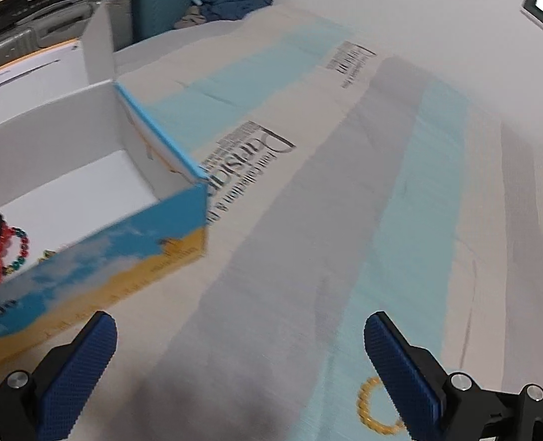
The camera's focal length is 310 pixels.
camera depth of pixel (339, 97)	0.663 m
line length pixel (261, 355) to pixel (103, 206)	0.263 m
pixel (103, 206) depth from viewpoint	0.349 m
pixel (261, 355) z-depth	0.287 m
